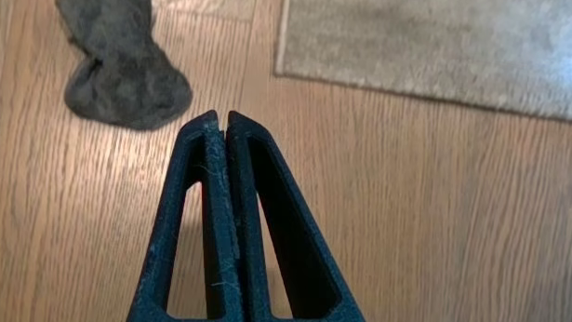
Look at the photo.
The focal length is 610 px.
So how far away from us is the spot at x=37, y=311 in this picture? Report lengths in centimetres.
Maybe 59.6cm.
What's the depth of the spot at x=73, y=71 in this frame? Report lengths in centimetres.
It's 61.5cm away.
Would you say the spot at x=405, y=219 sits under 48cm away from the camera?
no
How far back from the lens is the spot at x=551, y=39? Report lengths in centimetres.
The camera is 70.6cm from the spot at x=551, y=39.
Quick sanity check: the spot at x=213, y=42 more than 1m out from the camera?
no
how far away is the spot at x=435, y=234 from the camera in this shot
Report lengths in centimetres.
Approximately 67.9cm.
